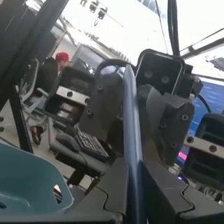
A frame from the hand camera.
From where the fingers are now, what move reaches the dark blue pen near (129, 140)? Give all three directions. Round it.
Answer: 0 cm to the left, 1 cm up, 1 cm forward
